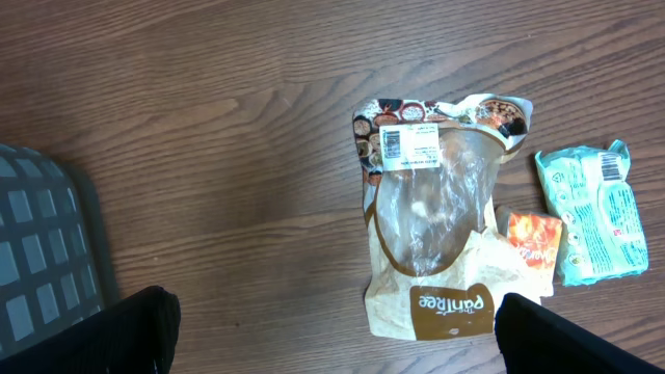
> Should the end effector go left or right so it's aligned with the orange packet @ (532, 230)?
Right.
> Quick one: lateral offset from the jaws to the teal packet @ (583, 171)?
0.222 m to the right.
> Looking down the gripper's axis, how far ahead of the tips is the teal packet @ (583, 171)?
0.202 m.
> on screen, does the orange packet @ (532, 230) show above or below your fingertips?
Above.
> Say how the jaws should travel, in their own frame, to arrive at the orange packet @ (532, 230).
0.174 m to the right, then 0.090 m down, then 0.177 m forward.
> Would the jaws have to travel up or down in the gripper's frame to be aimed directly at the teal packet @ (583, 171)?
Down.
